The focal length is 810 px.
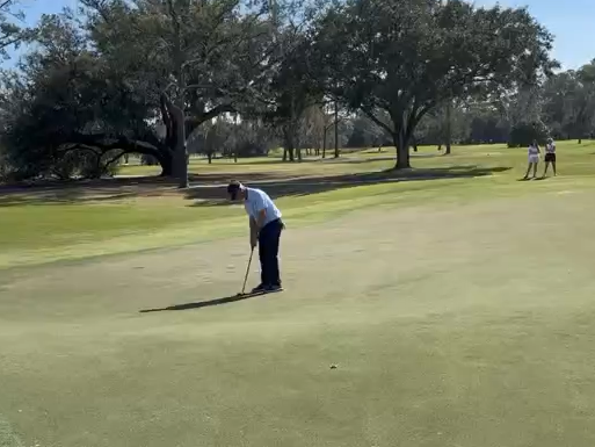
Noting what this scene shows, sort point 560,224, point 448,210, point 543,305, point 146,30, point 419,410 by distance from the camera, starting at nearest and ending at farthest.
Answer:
point 419,410 → point 543,305 → point 560,224 → point 448,210 → point 146,30

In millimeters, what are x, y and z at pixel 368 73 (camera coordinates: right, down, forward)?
(4950, -10507, 57681)

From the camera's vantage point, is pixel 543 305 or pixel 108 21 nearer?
pixel 543 305

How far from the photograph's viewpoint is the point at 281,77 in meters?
60.1

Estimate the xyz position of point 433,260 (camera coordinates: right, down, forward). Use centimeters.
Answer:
(248, 68, 1502)

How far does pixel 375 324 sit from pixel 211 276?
6384 mm

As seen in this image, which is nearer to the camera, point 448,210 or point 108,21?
point 448,210

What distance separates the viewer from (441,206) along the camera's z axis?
87.5ft

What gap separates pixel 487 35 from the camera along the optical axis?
2240 inches

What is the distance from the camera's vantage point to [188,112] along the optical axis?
63363 millimetres

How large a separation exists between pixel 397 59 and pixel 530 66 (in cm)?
1065

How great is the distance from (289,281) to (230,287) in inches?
40.2

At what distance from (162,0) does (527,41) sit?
1007 inches

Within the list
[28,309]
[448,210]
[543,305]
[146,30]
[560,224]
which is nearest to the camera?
[543,305]

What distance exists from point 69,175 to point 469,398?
207 ft

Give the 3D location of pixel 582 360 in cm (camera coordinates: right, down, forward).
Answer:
(245, 118, 711)

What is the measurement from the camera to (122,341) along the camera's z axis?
28.0 ft

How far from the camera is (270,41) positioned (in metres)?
59.1

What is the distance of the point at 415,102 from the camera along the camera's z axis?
6083 cm

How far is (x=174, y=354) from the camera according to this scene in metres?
7.73

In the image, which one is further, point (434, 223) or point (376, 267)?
point (434, 223)

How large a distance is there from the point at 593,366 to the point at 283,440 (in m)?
3.03

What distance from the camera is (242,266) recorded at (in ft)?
53.2
